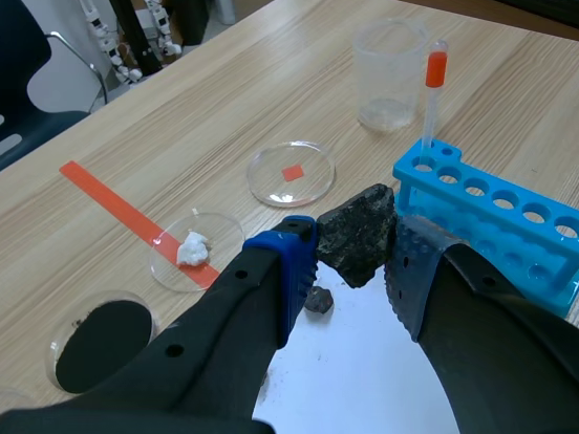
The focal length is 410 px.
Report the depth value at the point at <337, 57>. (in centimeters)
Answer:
57.4
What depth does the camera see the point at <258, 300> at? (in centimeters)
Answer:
10.1
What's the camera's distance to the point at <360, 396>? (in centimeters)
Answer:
28.5
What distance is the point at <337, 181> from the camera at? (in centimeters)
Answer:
42.4
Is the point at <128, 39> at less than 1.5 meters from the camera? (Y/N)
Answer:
N
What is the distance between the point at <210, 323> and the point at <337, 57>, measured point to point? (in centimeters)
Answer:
55.3
